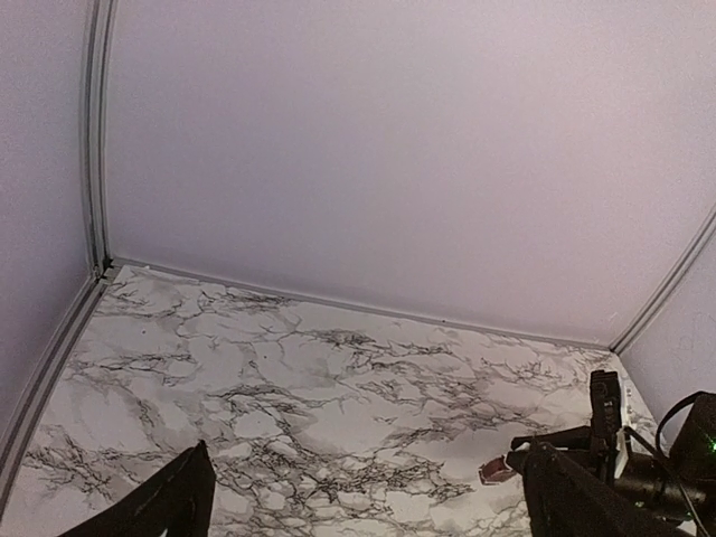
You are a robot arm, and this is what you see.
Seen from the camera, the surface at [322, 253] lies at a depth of 61.6 cm.
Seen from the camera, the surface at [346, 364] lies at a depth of 54.4 cm.
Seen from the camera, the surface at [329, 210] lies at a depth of 57.1 cm.
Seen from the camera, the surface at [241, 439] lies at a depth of 39.9 cm.
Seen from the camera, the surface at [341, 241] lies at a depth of 60.5 cm.
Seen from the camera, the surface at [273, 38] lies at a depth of 41.1 cm.
